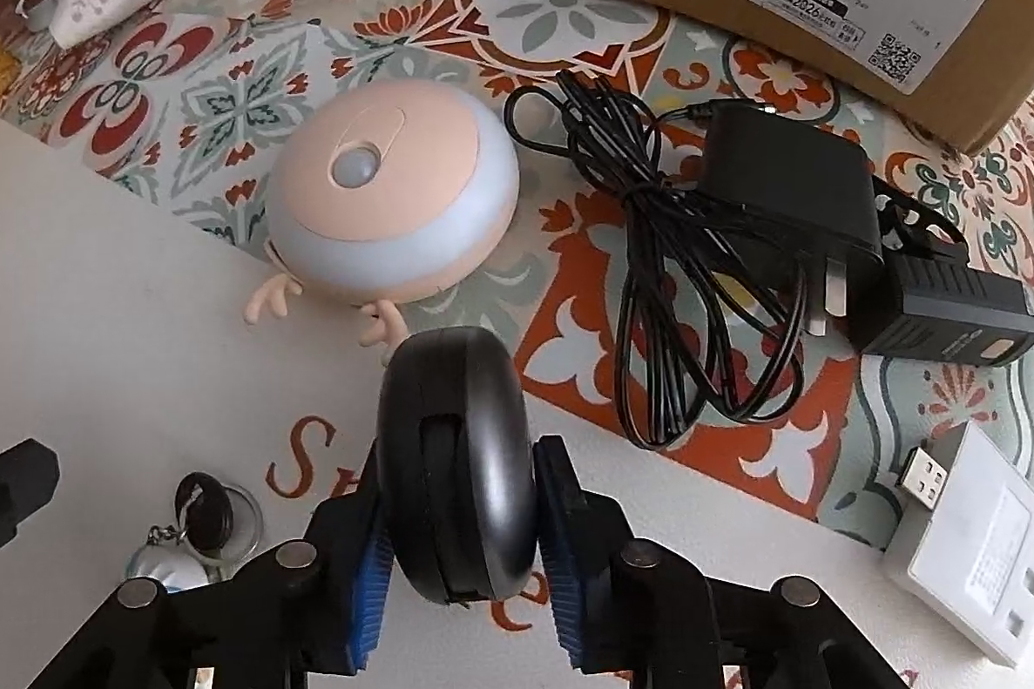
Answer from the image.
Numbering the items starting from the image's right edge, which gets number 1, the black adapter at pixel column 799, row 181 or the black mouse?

the black adapter

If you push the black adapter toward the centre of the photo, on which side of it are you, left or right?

right

